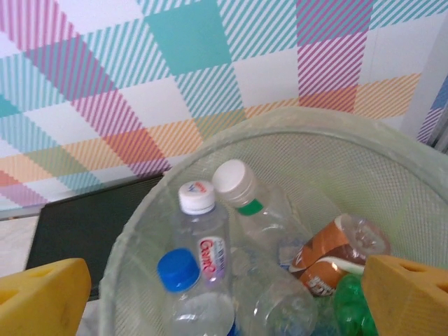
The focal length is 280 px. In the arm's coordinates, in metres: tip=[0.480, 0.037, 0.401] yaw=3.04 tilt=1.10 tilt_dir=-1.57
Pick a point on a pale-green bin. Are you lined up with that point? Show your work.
Pale-green bin: pixel (391, 168)
Spot straight below the gripper: (270, 330)
Offset right in the image ≈ 0.115 m
Offset up in the image ≈ 0.102 m
Image right, in the arm's axes = (cos(yaw), sin(yaw)) = (cos(3.04), sin(3.04)) = (-0.995, 0.101)
Image up, in the arm's axes = (-sin(yaw), cos(yaw)) = (-0.101, -0.995)
Move = offset right × image right + offset up × image up = 0.115 × (-0.995, 0.101) + 0.102 × (-0.101, -0.995) = (-0.125, -0.090) m
Goal = tip + move = (0.480, 0.037) + (-0.125, -0.090) = (0.355, -0.053) m
Length of the move = √((-0.125)² + (-0.090)²) = 0.154 m
Lined up (within 0.02 m)? 0.154 ≥ 0.02, so no
